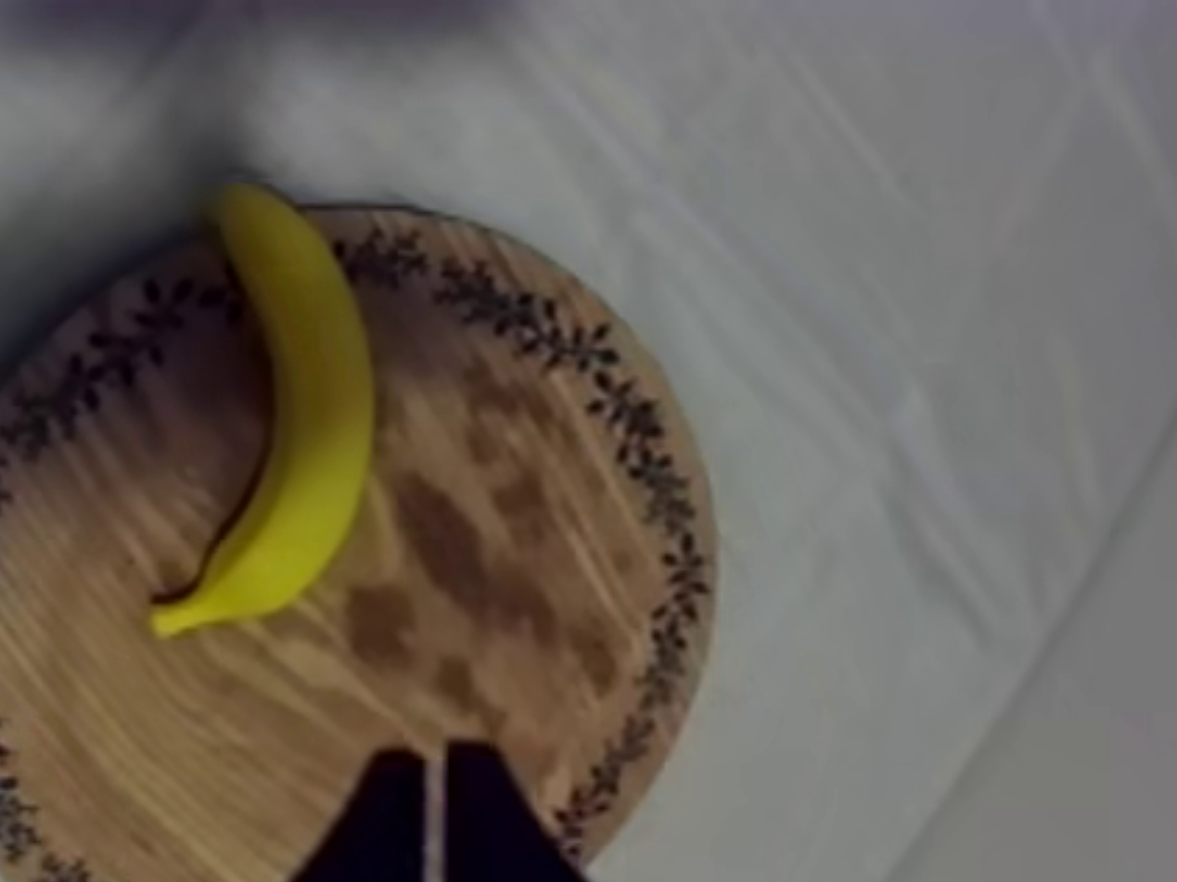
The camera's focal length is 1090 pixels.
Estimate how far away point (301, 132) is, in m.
0.327
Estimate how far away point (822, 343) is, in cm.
43.1
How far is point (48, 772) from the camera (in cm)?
34.6
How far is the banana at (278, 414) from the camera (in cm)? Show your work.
Physical size ≈ 12.5 cm
Edge pixels: (249, 615), (307, 221)
Size in the image = √((307 - 249)² + (615 - 221)²) = 398 px
Distance from the camera = focal length · physical size / size in the image = 1090 · 12.5 / 398 = 34.2 cm
